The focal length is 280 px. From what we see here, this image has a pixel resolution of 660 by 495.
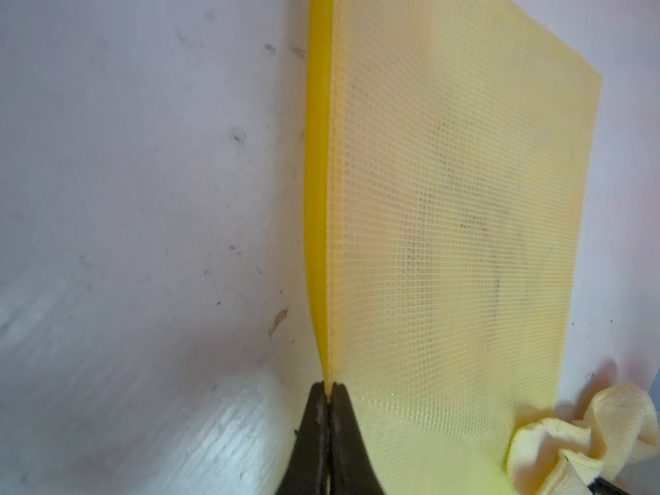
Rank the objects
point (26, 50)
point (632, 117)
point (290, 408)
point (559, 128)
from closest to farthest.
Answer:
1. point (26, 50)
2. point (290, 408)
3. point (559, 128)
4. point (632, 117)

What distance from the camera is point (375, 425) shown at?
12.6cm

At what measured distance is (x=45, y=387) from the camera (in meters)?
0.074

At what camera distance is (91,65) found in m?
0.071

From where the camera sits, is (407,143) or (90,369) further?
(407,143)

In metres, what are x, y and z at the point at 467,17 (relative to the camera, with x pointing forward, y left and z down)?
(0.125, -0.062, -0.098)

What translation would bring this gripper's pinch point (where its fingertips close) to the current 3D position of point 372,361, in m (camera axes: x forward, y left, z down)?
(0.025, -0.020, -0.003)

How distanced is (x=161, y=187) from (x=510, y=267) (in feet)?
0.570

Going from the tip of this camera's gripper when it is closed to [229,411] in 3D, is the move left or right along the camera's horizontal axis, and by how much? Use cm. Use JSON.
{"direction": "left", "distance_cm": 3.4}

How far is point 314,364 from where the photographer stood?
0.377ft

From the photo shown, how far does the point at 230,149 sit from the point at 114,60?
3.5cm

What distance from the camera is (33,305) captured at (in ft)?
0.232

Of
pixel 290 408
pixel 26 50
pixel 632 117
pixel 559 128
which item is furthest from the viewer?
pixel 632 117

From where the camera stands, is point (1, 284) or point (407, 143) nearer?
point (1, 284)

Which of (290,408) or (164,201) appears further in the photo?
(290,408)

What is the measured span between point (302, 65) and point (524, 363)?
20.4 centimetres

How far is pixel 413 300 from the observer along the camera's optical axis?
125 millimetres

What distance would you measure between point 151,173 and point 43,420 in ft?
0.230

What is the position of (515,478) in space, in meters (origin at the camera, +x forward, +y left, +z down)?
(0.183, -0.119, 0.140)

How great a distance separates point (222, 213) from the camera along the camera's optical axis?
0.090 m

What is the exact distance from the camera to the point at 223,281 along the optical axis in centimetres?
9.3

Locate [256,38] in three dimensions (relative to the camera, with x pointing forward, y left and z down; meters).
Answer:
(0.089, 0.024, -0.064)

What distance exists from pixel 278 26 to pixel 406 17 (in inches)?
2.04

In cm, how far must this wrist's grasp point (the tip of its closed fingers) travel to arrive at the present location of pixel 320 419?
2.0

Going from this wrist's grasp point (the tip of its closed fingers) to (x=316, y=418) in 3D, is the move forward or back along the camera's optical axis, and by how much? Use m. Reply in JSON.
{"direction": "back", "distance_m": 0.019}

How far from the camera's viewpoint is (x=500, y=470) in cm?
17.9

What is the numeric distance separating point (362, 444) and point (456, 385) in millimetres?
94
